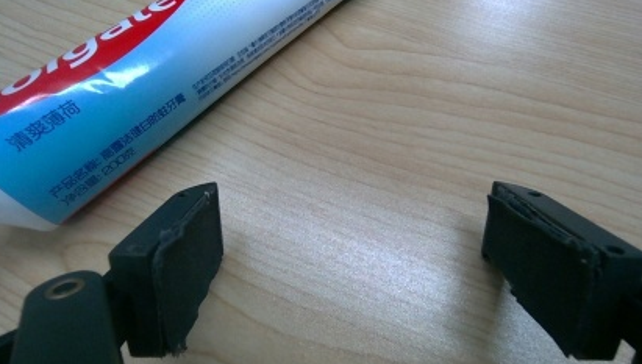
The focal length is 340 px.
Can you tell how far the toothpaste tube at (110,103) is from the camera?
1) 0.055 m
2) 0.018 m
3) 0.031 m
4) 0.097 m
4) 0.097 m
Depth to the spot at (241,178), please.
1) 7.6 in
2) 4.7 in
2) 4.7 in
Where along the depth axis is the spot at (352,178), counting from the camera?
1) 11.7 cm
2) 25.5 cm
1) 11.7 cm
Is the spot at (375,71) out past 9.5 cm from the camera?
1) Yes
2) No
1) Yes
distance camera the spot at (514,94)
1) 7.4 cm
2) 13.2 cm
2) 13.2 cm
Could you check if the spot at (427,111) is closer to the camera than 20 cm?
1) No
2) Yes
2) Yes
